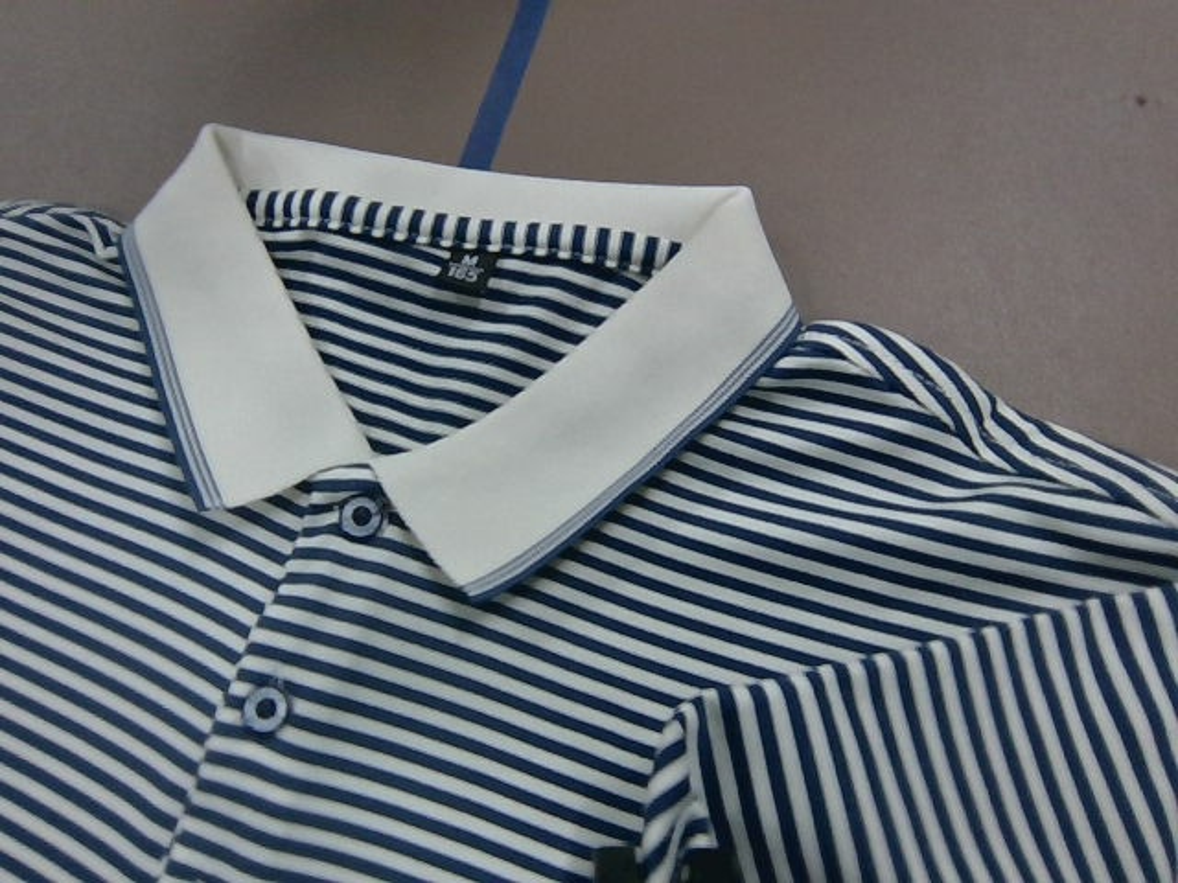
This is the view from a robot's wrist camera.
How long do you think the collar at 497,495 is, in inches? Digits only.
6.4
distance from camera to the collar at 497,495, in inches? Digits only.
8.5
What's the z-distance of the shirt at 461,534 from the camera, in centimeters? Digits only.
21.2
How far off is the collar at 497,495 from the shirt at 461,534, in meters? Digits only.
0.013
